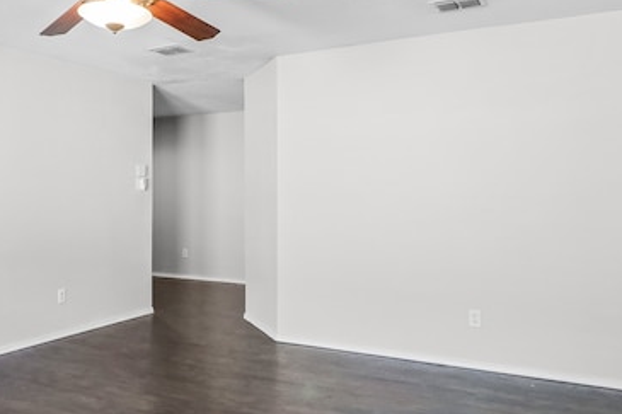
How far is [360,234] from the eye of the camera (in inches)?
181

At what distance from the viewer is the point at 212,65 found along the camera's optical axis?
5000 millimetres

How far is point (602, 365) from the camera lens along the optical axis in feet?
13.3

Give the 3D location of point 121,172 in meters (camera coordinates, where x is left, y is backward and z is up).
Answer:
(1.89, -5.35, 0.34)

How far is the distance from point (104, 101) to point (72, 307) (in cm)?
196

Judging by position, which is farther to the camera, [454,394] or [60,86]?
[60,86]

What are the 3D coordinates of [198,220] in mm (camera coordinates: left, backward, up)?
(1640, -7934, -195)

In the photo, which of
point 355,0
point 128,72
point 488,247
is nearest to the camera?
point 355,0

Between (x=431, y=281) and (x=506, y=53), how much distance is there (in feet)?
5.66

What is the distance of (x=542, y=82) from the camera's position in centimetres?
411

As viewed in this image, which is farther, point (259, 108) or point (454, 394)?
point (259, 108)

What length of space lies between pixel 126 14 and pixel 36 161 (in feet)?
8.41

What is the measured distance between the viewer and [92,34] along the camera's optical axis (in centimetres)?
393

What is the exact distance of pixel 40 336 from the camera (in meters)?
4.48

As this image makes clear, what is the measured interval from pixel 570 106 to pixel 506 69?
0.48 metres

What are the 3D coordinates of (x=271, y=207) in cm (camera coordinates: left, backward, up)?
(36, -495, 0)

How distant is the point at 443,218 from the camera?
439cm

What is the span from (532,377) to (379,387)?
112 centimetres

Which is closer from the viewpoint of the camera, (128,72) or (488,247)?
(488,247)

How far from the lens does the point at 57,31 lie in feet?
9.00

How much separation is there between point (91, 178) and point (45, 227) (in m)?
0.68

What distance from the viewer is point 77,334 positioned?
4768 millimetres

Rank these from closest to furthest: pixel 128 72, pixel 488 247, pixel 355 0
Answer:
pixel 355 0 → pixel 488 247 → pixel 128 72
